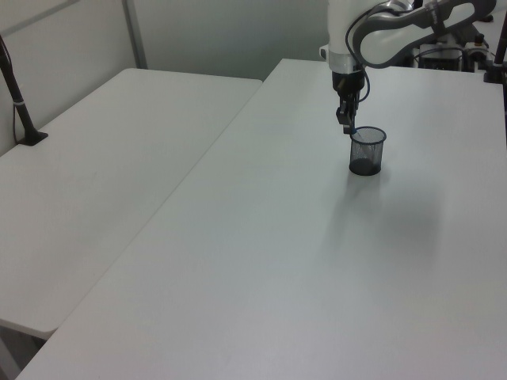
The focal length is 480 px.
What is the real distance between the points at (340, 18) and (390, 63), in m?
0.15
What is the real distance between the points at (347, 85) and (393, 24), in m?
0.22
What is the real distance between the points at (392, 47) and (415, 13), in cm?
6.9
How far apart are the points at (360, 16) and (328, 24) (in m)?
0.07
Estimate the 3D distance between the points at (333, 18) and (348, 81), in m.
0.15
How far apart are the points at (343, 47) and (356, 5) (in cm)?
9.3
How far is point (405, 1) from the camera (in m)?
0.99
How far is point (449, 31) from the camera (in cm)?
87.8
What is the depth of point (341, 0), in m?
0.98
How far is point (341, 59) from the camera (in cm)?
105.9
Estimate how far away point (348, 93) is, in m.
1.11
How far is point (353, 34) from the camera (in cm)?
101.7
